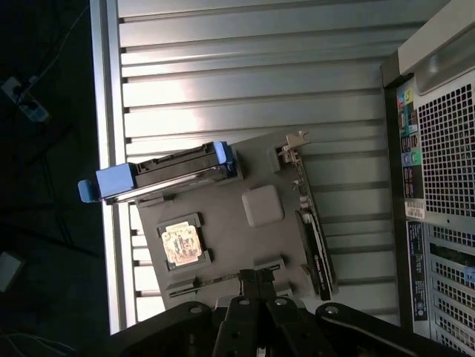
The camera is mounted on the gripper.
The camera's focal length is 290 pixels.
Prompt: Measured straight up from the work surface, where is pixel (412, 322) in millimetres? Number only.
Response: 16

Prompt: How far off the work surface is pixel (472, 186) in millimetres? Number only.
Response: 119

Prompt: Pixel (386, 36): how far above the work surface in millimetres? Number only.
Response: 0

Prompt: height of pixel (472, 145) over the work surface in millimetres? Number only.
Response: 123

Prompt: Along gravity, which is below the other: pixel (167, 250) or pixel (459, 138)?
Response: pixel (167, 250)

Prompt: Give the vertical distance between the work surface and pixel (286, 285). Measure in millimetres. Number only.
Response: 16

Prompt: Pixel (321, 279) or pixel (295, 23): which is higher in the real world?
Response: pixel (321, 279)

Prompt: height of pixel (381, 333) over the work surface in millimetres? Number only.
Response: 284

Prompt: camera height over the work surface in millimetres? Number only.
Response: 372

